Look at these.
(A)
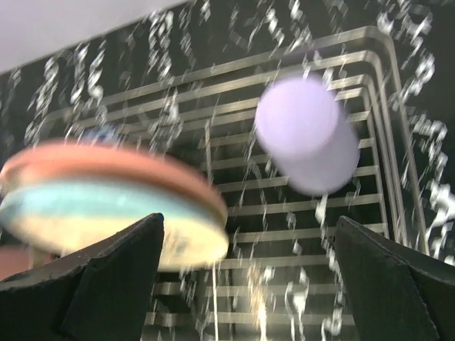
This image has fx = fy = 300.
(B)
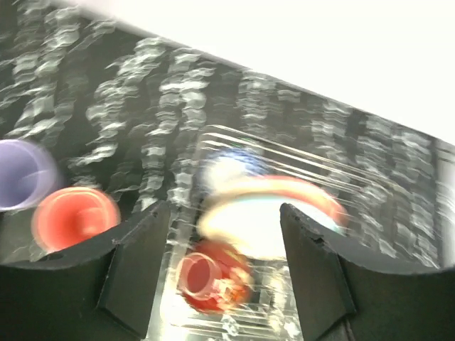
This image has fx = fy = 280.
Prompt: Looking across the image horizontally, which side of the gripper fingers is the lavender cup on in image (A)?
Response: right

